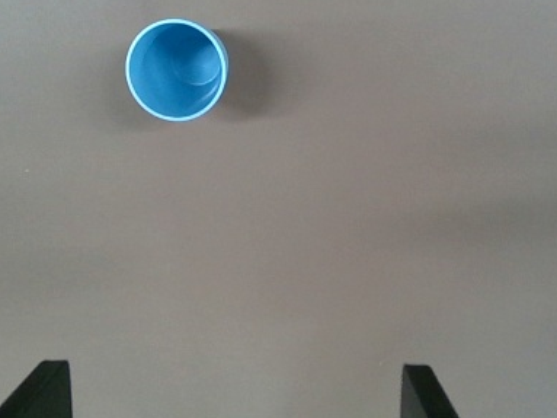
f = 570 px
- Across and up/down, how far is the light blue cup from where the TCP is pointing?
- 83 millimeters to the left, 121 millimeters up
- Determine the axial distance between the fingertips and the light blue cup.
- 390 millimeters
